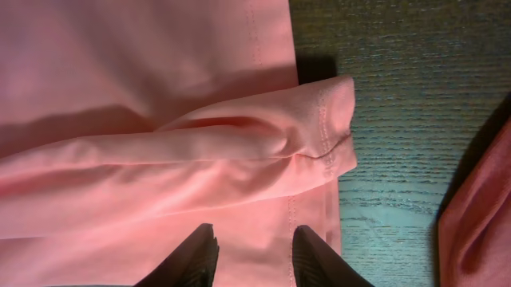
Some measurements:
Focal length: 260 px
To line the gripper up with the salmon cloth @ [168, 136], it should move 1.6 inches left and 0.9 inches up.
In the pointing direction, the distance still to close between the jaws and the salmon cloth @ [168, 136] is 1.7 inches.
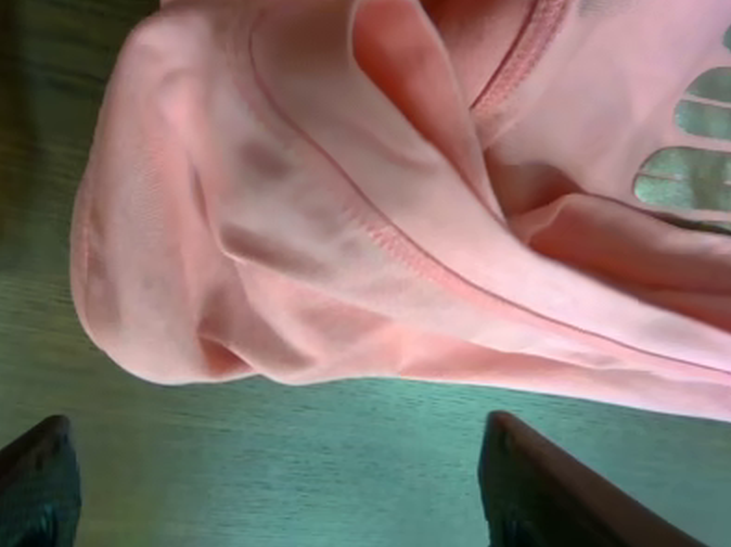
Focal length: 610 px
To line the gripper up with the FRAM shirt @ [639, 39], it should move 3.3 inches right and 2.0 inches up.
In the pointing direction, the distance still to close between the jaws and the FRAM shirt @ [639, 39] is 2.9 inches.
